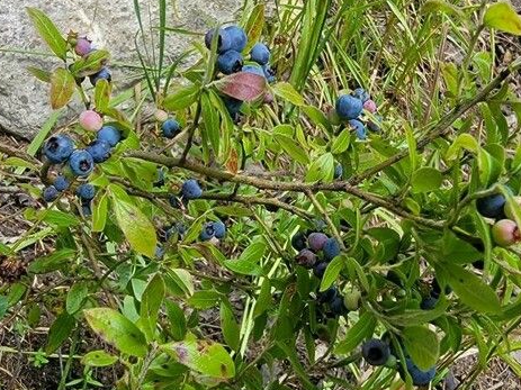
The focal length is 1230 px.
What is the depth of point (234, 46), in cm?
31.7
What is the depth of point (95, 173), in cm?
33.9
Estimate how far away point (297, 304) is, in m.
0.37
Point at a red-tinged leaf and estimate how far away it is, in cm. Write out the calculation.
Pixel: (244, 87)
Opposite edges: (222, 85), (265, 87)
Span in pixels = √((265 - 222)² + (87 - 85)²) = 43 px
Actual span ≈ 1.1 cm
Distance = focal length × actual span / span in pixels = 1230 × 1.1 / 43 = 31.5 cm
